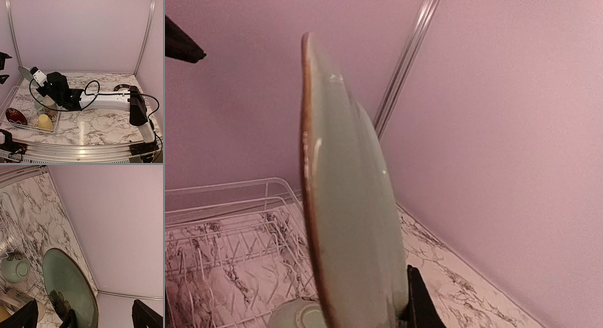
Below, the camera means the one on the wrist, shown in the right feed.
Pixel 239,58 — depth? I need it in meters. Approximately 0.333 meters.
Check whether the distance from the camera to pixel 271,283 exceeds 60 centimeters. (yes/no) No.
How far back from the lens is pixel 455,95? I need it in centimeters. Approximately 55.5 centimeters.
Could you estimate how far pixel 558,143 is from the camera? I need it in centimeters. Approximately 40.8 centimeters.
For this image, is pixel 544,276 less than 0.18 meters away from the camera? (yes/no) No.
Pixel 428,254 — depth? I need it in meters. Approximately 0.537 meters.
